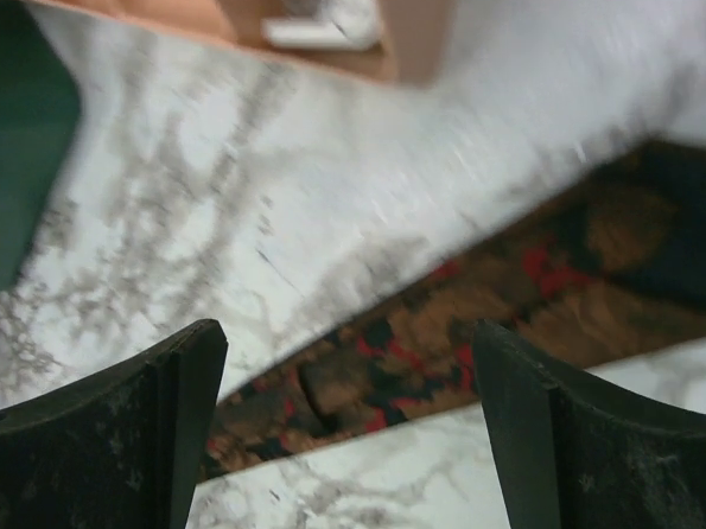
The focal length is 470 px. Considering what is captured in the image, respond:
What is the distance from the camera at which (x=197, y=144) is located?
0.29 m

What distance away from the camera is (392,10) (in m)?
0.15

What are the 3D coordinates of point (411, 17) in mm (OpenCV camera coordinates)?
(20, -87, 163)

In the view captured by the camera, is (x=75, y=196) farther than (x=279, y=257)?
Yes

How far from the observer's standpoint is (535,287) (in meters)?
0.20

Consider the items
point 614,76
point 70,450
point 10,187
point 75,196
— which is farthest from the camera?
point 75,196

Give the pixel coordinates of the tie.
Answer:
(455, 326)

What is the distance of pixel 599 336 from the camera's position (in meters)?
0.19

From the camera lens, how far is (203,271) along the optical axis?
32.5cm

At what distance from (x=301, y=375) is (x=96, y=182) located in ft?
0.74

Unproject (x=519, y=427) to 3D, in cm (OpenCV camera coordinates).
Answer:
(3.7, 3.6, 10.2)

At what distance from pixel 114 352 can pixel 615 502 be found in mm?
444

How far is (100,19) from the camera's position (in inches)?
12.13

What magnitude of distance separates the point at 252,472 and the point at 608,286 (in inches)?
11.86

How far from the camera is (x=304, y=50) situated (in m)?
0.20

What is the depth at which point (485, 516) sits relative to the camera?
258 millimetres

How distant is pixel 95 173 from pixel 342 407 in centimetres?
26.0

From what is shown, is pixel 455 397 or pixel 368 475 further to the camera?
pixel 368 475
